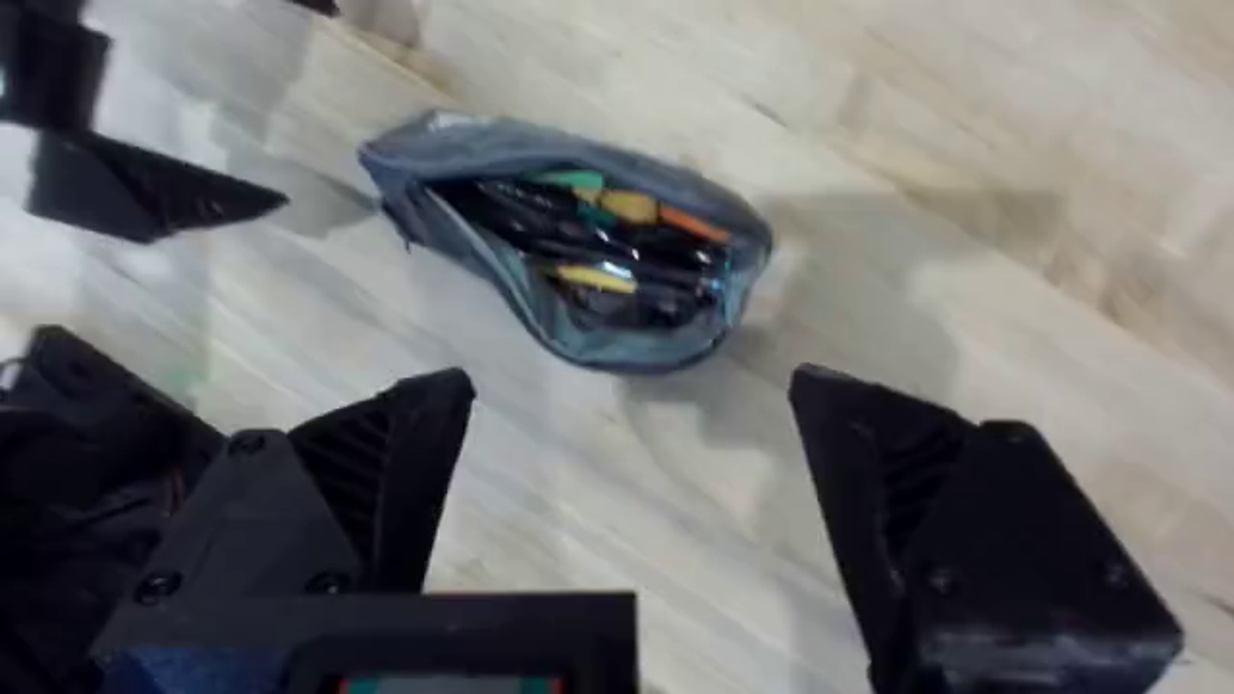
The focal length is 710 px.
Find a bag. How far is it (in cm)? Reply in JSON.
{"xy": [560, 241], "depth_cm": 41.0}
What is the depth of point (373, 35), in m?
0.442
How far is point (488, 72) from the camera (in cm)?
43.3
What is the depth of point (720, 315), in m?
0.394
